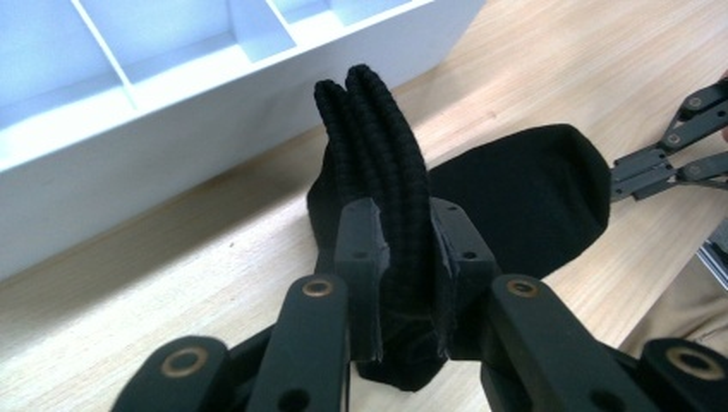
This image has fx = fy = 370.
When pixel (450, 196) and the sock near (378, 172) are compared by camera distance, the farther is pixel (450, 196).
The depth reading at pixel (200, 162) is 148 mm.
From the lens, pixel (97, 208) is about 132 mm away.
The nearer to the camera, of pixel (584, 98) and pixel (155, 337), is pixel (155, 337).
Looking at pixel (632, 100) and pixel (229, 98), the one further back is pixel (632, 100).
